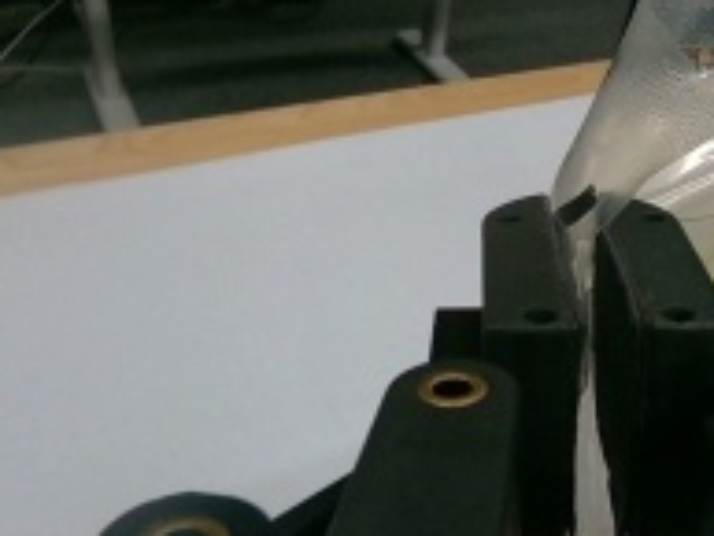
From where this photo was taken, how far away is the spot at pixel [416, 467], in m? ~0.066m
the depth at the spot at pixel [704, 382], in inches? ~3.0in
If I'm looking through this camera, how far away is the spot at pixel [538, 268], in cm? ~9.5cm
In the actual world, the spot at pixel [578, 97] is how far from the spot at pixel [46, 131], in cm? ~143.9cm
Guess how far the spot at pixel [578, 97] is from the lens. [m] ~0.549m
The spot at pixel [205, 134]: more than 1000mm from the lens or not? no
